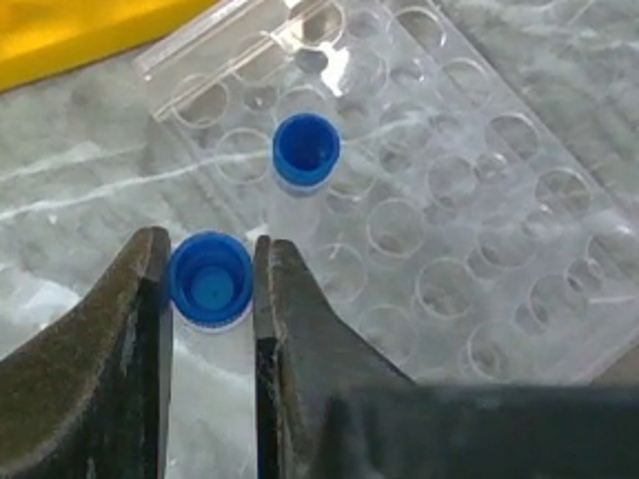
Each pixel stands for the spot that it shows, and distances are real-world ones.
The distance of pixel <49, 229> from pixel <482, 406> is about 25.0 cm.
The camera is separated from pixel <484, 67> by 28.4 cm.
Of pixel <482, 406> and pixel <138, 284>, the shallower in depth is pixel <482, 406>.
Pixel <25, 187> is at a depth of 27.4 cm.
Pixel <260, 169> sits 27.6 cm from the camera.
Pixel <589, 114> appears at a camera distance of 28.6 cm.
Pixel <49, 229> has a depth from the camera of 27.1 cm.
